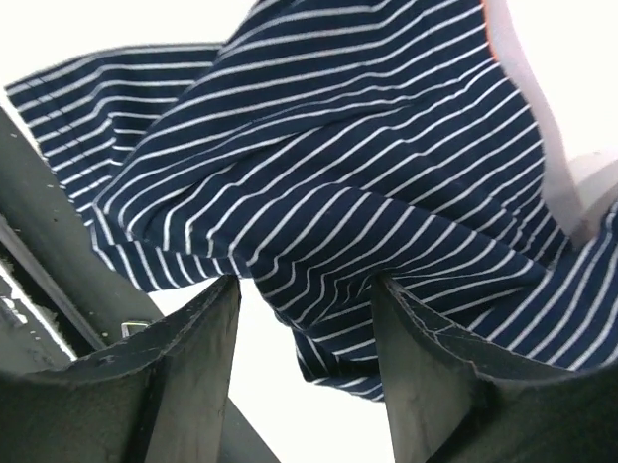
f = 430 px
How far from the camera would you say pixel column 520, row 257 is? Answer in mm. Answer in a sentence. From the viewpoint of this photo, pixel column 520, row 257 is 142 mm away.
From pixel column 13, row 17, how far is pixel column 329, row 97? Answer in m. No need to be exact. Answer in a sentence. A straight line from pixel column 13, row 17 to pixel column 329, row 97 would be 0.13 m long.
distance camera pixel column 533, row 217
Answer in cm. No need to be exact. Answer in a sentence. The estimated depth of pixel column 533, row 217 from the camera is 16 cm.
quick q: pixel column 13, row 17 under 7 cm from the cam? no
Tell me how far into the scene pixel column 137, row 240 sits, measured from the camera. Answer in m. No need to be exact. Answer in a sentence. The range from the camera to pixel column 137, row 240 is 0.15 m.
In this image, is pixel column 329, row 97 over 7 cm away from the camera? yes
